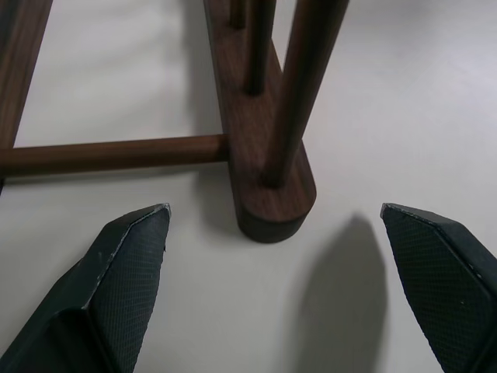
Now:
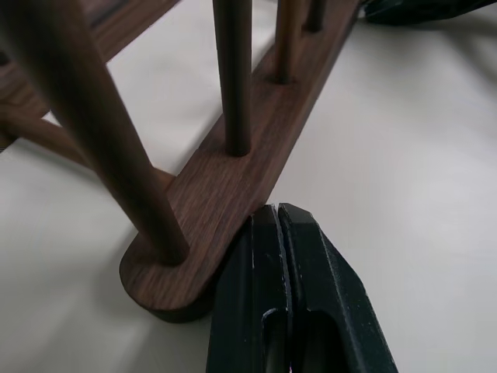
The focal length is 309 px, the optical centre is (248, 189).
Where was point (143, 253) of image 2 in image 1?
on the gripper
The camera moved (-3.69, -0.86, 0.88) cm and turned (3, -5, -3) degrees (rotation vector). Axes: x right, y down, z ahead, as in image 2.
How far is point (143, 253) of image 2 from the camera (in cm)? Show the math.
Same point in image 1: it moves with the camera, so can't triangulate
Depth ≈ 8.2 cm
